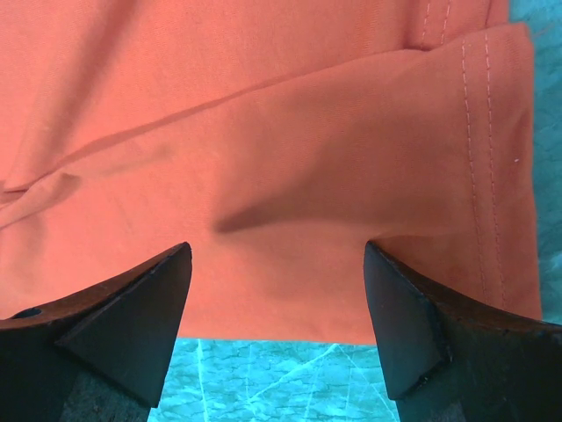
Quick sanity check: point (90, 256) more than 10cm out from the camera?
Yes
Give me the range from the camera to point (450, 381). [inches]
2.7in
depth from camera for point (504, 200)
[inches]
5.0in
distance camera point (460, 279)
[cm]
14.6cm
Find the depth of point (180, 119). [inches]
5.9in
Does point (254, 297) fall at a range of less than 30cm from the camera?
Yes
